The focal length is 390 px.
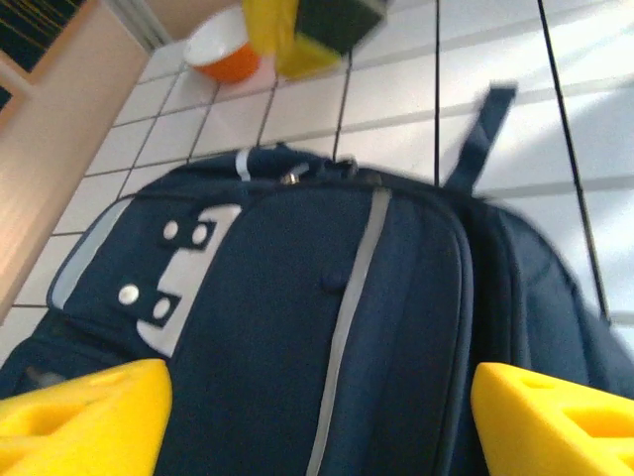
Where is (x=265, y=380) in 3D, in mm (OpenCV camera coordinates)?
(-25, 73, 203)

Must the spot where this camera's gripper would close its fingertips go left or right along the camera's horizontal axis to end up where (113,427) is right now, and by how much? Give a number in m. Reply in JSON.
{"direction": "left", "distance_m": 0.038}

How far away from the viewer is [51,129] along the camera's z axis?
1.867ft

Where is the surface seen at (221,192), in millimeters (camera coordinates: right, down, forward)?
(-76, -38, 316)

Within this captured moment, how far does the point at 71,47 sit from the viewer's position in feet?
1.991

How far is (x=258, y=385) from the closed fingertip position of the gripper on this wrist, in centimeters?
12.1

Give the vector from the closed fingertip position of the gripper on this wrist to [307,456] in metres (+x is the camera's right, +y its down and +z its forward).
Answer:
(-0.005, 0.064, 0.082)

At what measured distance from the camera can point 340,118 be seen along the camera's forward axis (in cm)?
42.0

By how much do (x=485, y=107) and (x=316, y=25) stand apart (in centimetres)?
21.4

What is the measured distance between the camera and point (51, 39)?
0.579 metres

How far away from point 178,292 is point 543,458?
0.247m

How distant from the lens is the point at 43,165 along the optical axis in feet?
1.819

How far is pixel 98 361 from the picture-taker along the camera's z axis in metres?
0.273

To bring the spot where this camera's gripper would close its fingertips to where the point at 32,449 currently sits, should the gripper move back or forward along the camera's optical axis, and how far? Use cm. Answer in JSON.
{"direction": "back", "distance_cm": 3.6}

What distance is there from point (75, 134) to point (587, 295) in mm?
680

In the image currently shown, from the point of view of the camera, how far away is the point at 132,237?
335mm

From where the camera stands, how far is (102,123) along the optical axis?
64.6 centimetres

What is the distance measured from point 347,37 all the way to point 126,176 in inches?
16.46

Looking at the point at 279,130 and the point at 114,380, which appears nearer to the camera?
the point at 114,380

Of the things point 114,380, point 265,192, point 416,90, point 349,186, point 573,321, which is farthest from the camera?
point 416,90

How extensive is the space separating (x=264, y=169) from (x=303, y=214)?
125 mm

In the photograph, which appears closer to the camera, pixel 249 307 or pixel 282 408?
pixel 282 408

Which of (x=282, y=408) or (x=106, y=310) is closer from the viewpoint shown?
(x=282, y=408)

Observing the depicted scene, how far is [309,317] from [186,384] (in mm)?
80

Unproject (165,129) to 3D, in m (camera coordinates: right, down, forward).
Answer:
(-0.210, -0.156, 0.549)

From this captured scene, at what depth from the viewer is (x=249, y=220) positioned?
258mm

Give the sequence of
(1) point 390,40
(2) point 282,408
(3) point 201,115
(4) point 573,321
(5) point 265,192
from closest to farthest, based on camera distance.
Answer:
(4) point 573,321 → (2) point 282,408 → (5) point 265,192 → (1) point 390,40 → (3) point 201,115
